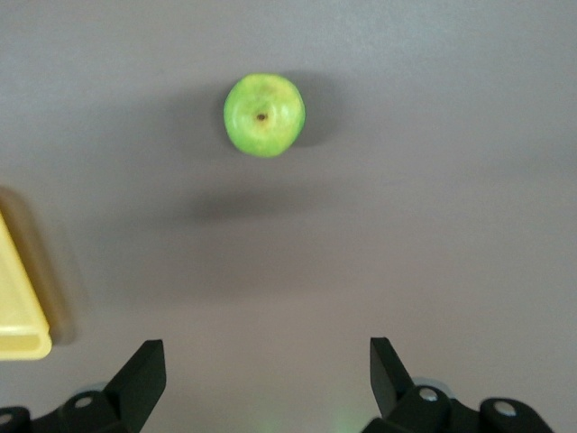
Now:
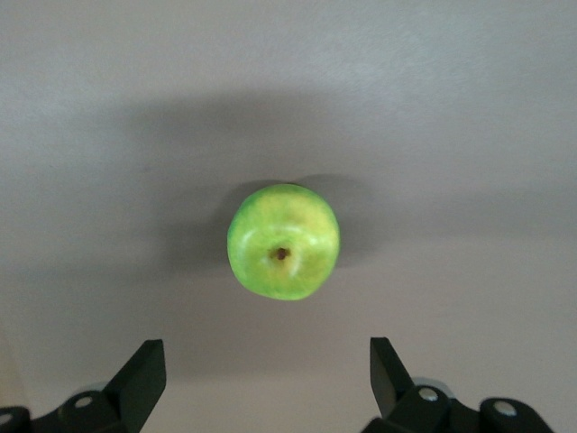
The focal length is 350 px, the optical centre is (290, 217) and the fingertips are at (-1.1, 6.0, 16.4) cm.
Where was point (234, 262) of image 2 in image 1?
[229, 124]
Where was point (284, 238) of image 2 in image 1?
[262, 103]
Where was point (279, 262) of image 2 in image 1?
[260, 122]
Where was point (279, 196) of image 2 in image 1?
[258, 75]
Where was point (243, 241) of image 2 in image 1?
[235, 107]
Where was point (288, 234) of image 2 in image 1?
[265, 100]
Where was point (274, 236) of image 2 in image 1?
[255, 102]
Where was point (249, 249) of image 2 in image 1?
[239, 112]
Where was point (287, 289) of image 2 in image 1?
[266, 142]
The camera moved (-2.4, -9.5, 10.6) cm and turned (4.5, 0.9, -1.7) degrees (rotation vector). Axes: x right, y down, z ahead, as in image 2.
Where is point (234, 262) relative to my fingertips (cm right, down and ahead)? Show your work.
Match in image 1: (229, 124)
Lens distortion: small
With the camera's turn undone = (229, 124) rotated by (-4.5, -0.9, 1.7) degrees = (227, 151)
Disparity in y = 151 - 262 = -111 px
Pixels from centre = 151 - 217 = -66 px
Depth = (focal length · move down - pixels from centre · move ahead) / disparity = (350 · (-9.5) - (-66) · 10.6) / (-111) = (-3325 - (-699.6)) / (-111) = -2625.4 / (-111) = 23.7 cm
Right of the camera = (x - centre x) · depth / focal length = (234 - 290) · 23.7 / 350 = -3.8 cm
Down from the camera = (y - centre y) · depth / focal length = (262 - 217) · 23.7 / 350 = 3.0 cm
From the fingertips = (right, down, depth) - fingertips = (-3.8, 3.0, 23.7) - (-1.1, 6.0, 16.4) = (-2.7, -3.0, 7.3) cm
Between the fingers? no
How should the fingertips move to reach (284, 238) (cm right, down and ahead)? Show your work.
Match in image 1: (262, 103)
Lens distortion: small
With the camera's turn undone = (262, 103) rotated by (-4.5, -0.9, 1.7) degrees = (260, 132)
Disparity in y = 132 - 238 = -106 px
Pixels from centre = 132 - 217 = -85 px
Depth = (focal length · move down - pixels from centre · move ahead) / disparity = (350 · (-9.5) - (-85) · 10.6) / (-106) = (-3325 - (-901)) / (-106) = -2424 / (-106) = 22.9 cm
Right of the camera = (x - centre x) · depth / focal length = (284 - 290) · 22.9 / 350 = -0.4 cm
Down from the camera = (y - centre y) · depth / focal length = (238 - 217) · 22.9 / 350 = 1.4 cm
From the fingertips = (right, down, depth) - fingertips = (-0.4, 1.4, 22.9) - (-1.1, 6.0, 16.4) = (0.7, -4.6, 6.5) cm
Between the fingers? no
